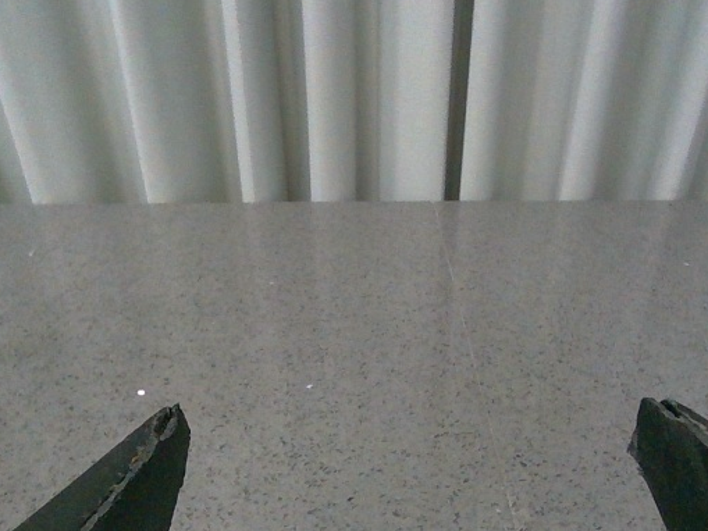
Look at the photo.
depth reading for point x=227, y=6 = 58.5 cm
camera distance point x=270, y=18 minus point x=554, y=330 = 19.6 cm
Euclidean point x=227, y=6–point x=89, y=370 = 40.4 cm
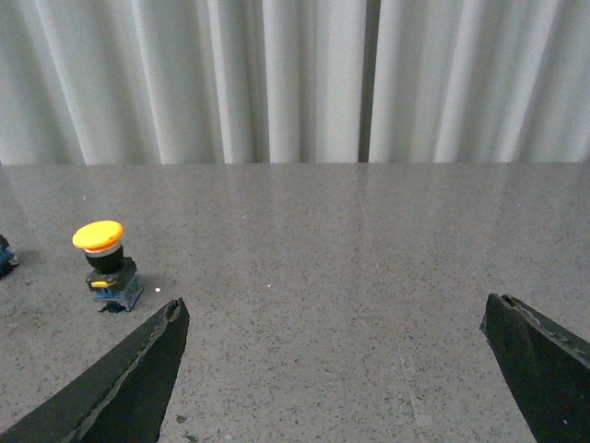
depth reading for point x=452, y=71 = 59.2 cm
camera distance point x=442, y=173 minus point x=279, y=391 = 34.3 cm
Euclidean point x=79, y=26–point x=146, y=401 = 68.1 cm
